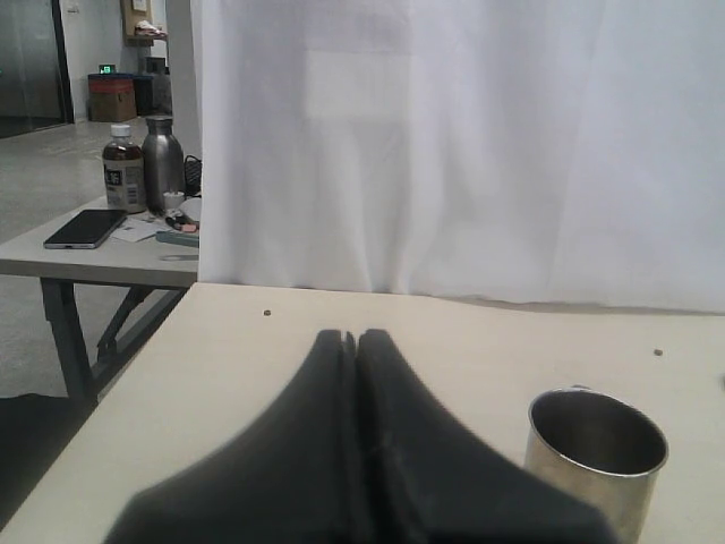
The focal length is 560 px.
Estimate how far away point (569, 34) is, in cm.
60.1
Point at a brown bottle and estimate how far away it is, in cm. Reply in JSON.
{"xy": [125, 189], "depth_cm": 103.0}
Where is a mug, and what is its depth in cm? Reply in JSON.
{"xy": [595, 447], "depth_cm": 39.6}
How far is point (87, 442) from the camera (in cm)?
44.2
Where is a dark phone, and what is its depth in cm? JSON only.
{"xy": [86, 231], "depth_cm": 90.9}
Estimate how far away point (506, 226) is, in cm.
67.6
